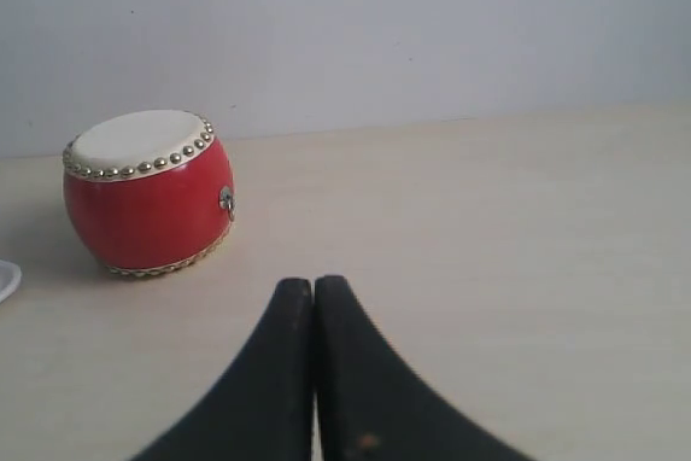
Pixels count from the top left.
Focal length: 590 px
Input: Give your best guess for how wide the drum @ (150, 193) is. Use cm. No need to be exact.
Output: Something like 13 centimetres.
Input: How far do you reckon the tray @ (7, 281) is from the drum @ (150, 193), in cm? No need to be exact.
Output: About 16 centimetres apart.
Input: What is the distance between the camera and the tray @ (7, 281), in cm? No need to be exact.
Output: The camera is 50 centimetres from the tray @ (7, 281).
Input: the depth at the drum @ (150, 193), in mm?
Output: Estimated at 452 millimetres.
